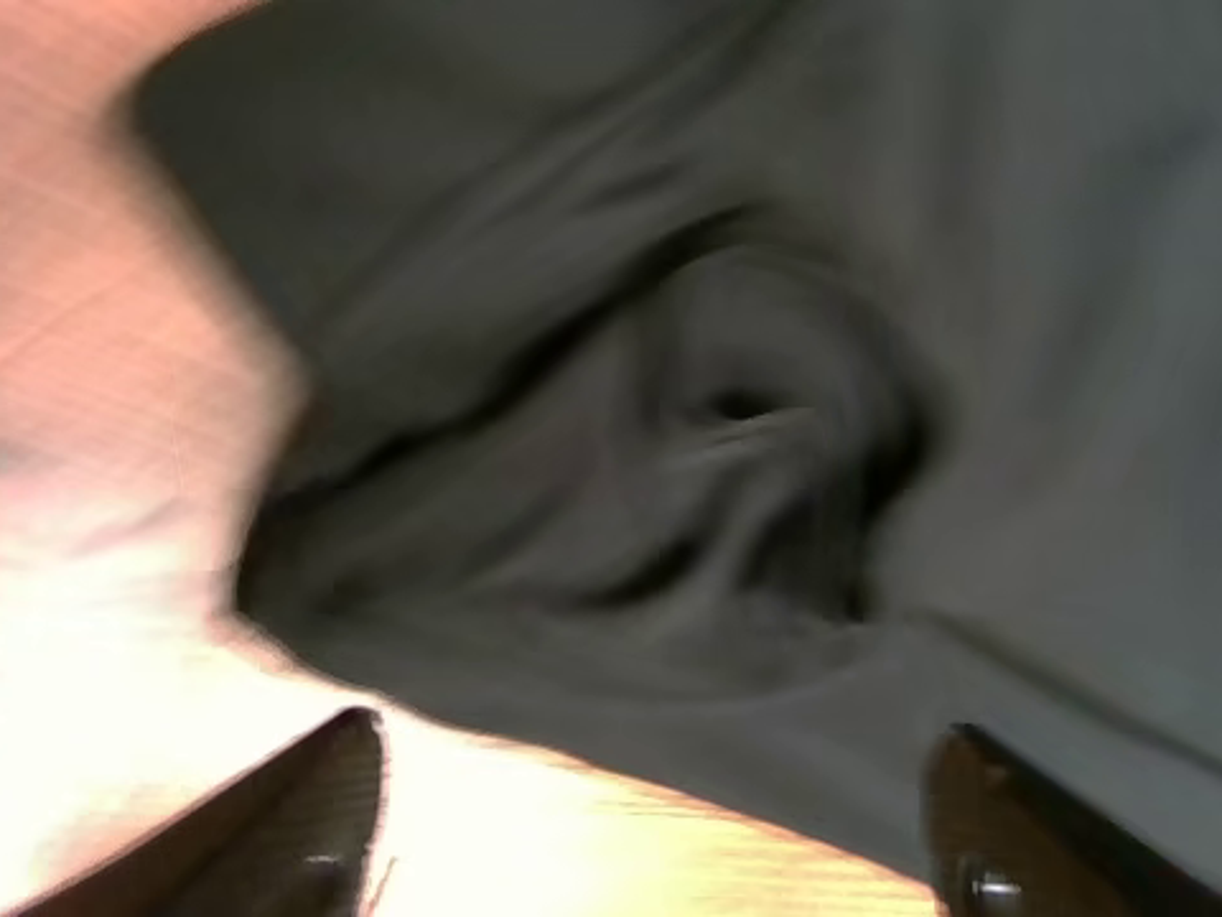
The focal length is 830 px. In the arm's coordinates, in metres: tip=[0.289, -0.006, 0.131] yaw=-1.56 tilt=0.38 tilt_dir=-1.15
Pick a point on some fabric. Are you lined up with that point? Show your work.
Fabric: pixel (877, 419)
Where the gripper would land: (476, 431)
Offset right in the image ≈ 0.127 m
Offset up in the image ≈ -0.005 m
Image right, in the arm's axes = (cos(yaw), sin(yaw)) = (cos(-1.56), sin(-1.56)) = (0.011, -1.000)
Image up, in the arm's axes = (-sin(yaw), cos(yaw)) = (1.000, 0.011)
Move = offset right × image right + offset up × image up = 0.127 × (0.011, -1.000) + (-0.005) × (1.000, 0.011) = (-0.004, -0.127) m
Goal = tip + move = (0.289, -0.006) + (-0.004, -0.127) = (0.285, -0.133) m
Length of the move = √((-0.004)² + (-0.127)²) = 0.127 m
Lined up (within 0.02 m)? 0.127 ≥ 0.02, so no
